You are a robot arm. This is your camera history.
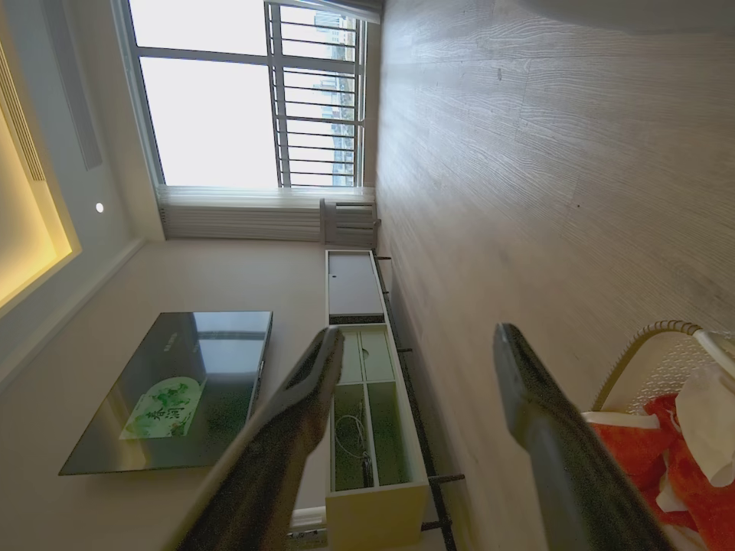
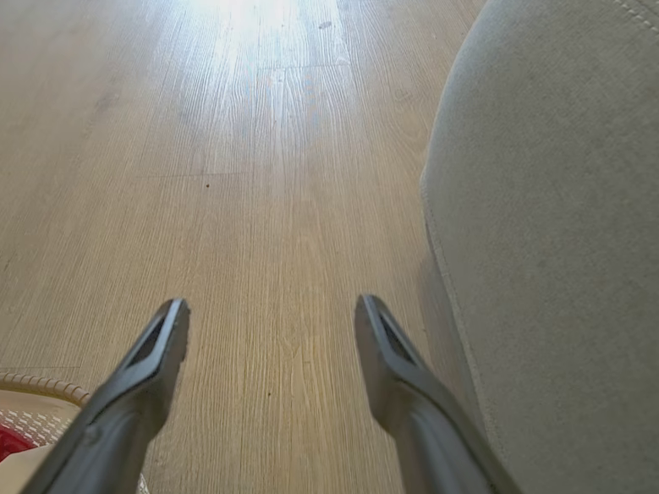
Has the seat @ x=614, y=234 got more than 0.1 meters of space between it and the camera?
yes
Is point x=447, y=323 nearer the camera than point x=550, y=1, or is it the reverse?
point x=550, y=1
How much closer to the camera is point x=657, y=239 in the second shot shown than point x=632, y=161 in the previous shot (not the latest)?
0.36 meters
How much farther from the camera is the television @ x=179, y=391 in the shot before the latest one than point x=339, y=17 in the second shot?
1.24 meters
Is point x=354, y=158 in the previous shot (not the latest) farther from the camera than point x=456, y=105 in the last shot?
yes
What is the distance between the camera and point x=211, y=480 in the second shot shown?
0.36 meters
